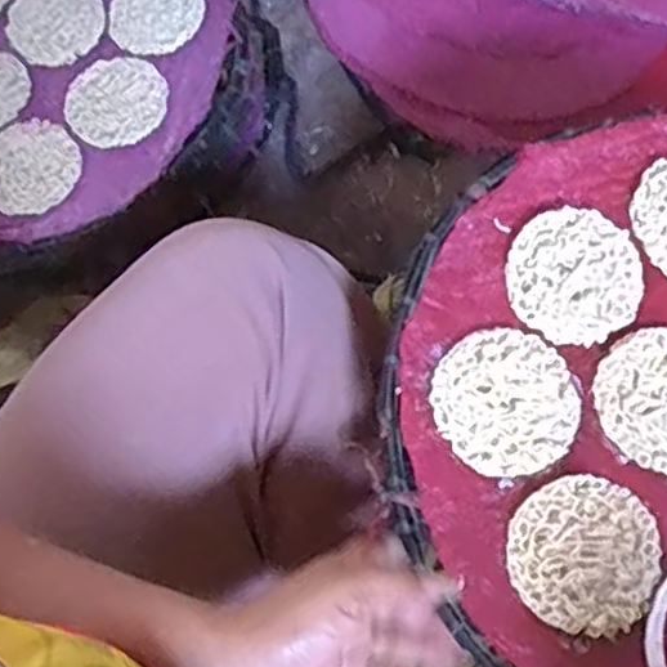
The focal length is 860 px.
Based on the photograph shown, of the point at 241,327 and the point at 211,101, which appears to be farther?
the point at 211,101

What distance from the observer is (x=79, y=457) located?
469 millimetres

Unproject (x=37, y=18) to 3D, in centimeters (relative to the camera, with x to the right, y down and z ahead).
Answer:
(-23.6, -25.2, 67.1)

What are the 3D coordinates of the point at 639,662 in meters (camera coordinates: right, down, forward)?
(0.147, 0.158, 0.424)

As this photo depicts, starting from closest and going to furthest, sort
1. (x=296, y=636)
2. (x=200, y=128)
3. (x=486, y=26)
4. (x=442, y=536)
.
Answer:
(x=296, y=636)
(x=442, y=536)
(x=200, y=128)
(x=486, y=26)

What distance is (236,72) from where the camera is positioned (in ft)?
2.121

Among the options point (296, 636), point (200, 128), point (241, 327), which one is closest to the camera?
point (296, 636)

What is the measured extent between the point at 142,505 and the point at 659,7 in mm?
610

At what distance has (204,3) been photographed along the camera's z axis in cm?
67.4

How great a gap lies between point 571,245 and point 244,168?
330mm

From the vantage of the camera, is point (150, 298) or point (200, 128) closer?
point (150, 298)

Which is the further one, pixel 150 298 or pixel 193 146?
pixel 193 146

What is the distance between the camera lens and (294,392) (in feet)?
1.600

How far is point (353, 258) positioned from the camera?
0.708 meters

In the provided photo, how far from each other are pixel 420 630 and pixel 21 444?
242 mm

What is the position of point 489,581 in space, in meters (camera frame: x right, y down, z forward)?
(0.078, 0.123, 0.436)

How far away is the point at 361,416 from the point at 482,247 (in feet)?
0.392

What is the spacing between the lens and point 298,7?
783 mm

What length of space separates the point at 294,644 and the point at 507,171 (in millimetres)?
283

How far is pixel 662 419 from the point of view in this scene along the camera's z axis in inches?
18.02

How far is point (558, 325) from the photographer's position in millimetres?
475

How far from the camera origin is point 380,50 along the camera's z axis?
0.764 m

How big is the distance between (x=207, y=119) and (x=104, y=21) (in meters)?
0.127
